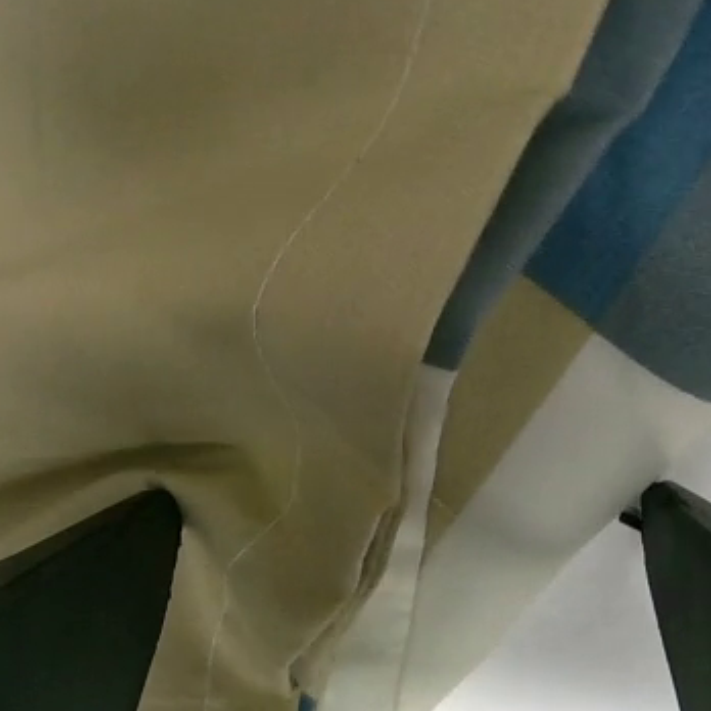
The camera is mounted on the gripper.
How far across, left or right, is the tan cloth seen at (221,135) from the jaws?
Options: 3 cm to the right | 3 cm to the left
3 cm to the left

Along the approach axis only, how far from the fingertips to the tan cloth seen at (221,135), in cm? Roughly is fine.
4 cm.

